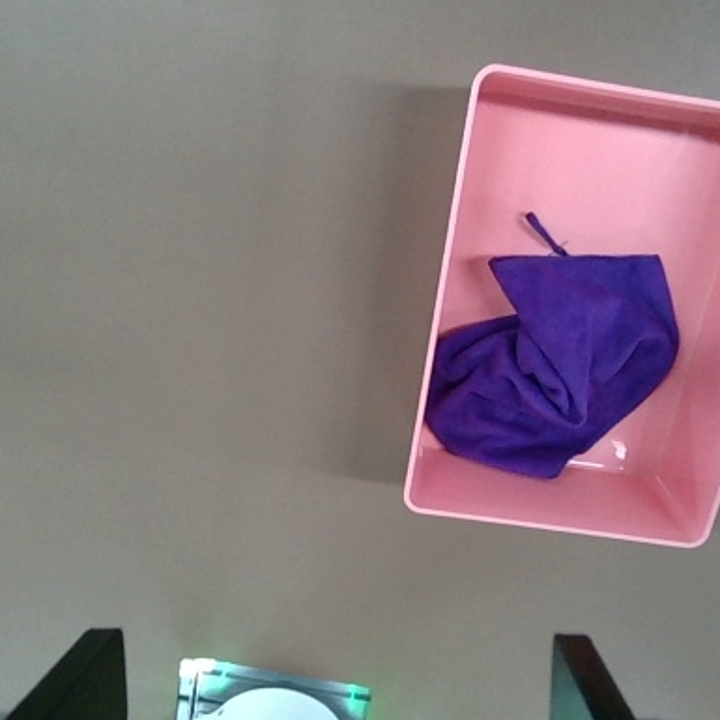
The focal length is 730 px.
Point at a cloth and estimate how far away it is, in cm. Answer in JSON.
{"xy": [548, 373], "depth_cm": 55.8}
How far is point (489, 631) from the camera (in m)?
0.72
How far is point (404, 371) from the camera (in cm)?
62.4
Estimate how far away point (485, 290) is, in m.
0.60
